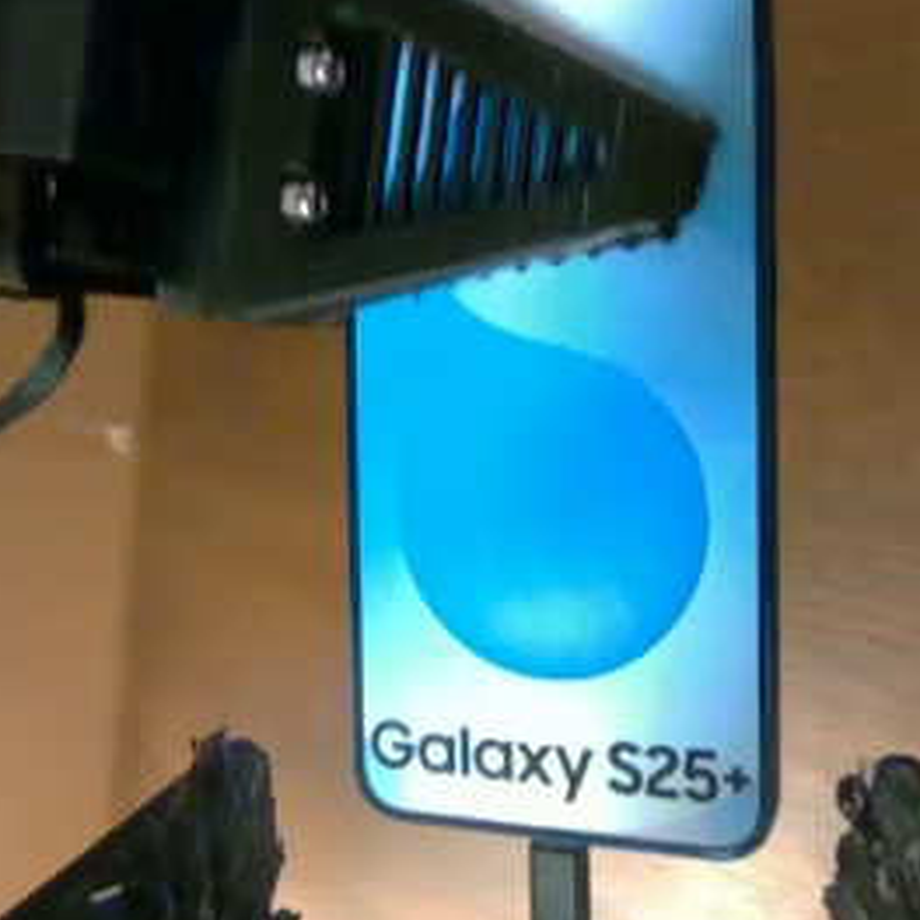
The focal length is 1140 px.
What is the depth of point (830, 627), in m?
0.316
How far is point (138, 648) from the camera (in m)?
0.864
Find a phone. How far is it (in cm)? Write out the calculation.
Location: (561, 386)
Edge pixels: (351, 367), (771, 367)
Apparent size = 771 - 351 = 420 px
Physical size ≈ 7.6 cm
Depth = focal length * physical size / apparent size = 1140 * 7.6 / 420 = 20.6 cm
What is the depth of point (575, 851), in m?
0.200
